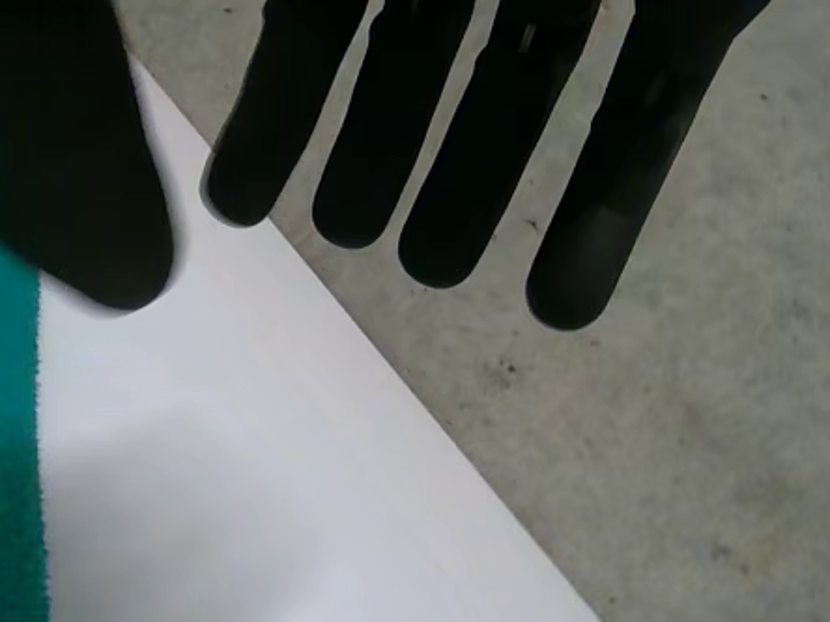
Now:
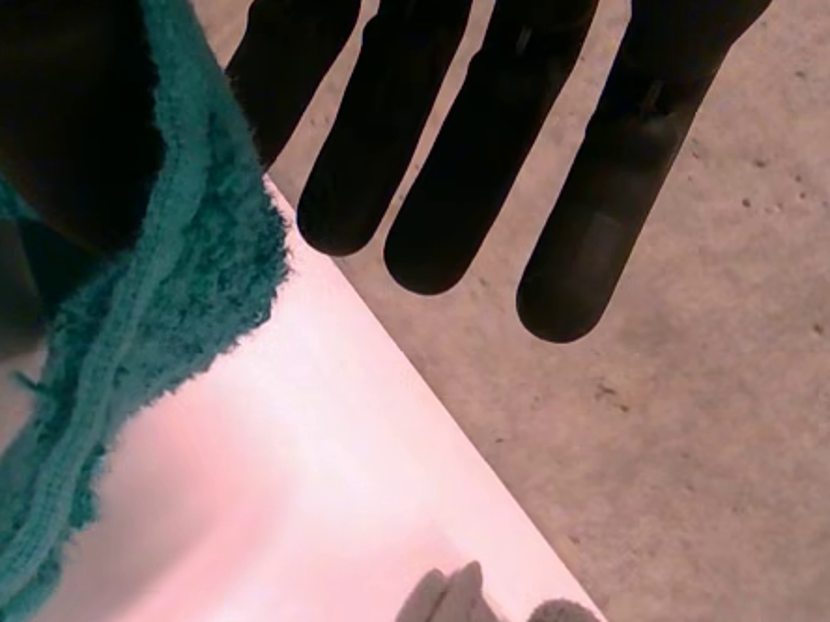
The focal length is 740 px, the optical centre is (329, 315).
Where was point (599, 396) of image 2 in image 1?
[715, 556]
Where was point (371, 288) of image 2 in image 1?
[474, 446]
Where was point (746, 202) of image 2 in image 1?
out of view
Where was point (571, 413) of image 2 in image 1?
[687, 573]
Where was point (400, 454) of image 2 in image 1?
out of view
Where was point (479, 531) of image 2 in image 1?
out of view
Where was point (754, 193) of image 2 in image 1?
out of view
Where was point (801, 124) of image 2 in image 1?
out of view
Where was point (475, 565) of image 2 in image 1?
out of view
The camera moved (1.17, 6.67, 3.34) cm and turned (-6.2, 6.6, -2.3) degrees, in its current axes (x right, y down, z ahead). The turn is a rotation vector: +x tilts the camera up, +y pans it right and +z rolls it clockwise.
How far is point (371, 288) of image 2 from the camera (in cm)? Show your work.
In image 1: (474, 446)
Lens distortion: small
Without the rotation = (474, 446) rotated by (6.2, -6.6, 2.3) degrees = (382, 367)
Disparity in y = 367 - 288 = 79 px
Pixels from centre = 367 - 315 = 52 px
Depth = (focal length · move down - pixels from centre · move ahead) / disparity = (740 · 6.67 - 52 · 3.34) / 79 = (4935.8 - 173.68) / 79 = 4762.12 / 79 = 60.3 cm
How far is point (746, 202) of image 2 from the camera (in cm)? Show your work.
In image 1: out of view, so can't triangulate
Depth by eye ≈ 50.5 cm
